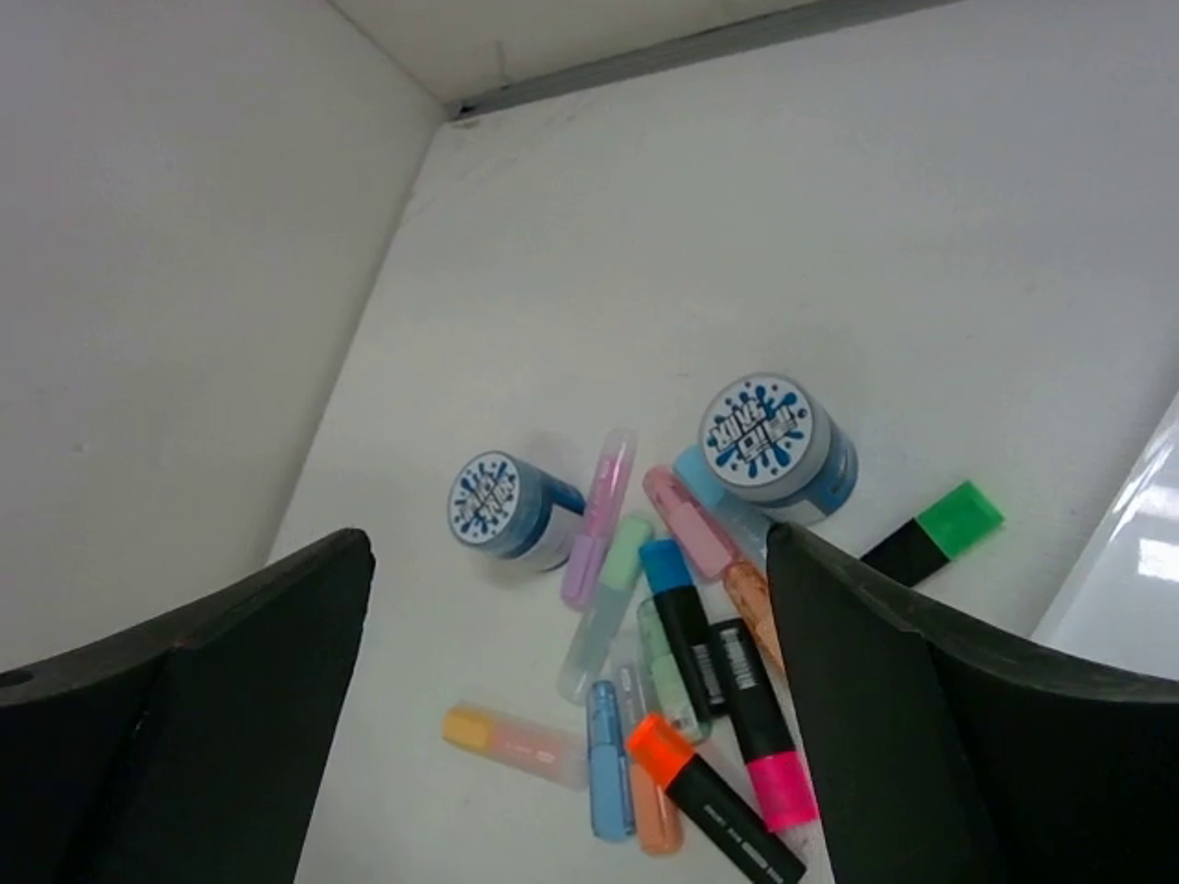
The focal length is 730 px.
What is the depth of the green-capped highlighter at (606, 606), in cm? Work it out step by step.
Physical size ~ 12.0 cm
Opposite edges: (570, 699), (642, 518)
Size in pixels = sqrt((642 - 570)**2 + (699 - 518)**2) = 195 px
Depth = focal length * physical size / size in pixels = 730 * 12.0 / 195 = 44.9 cm
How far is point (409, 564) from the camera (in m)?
0.572
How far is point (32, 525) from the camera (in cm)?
55.3
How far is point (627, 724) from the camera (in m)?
0.413
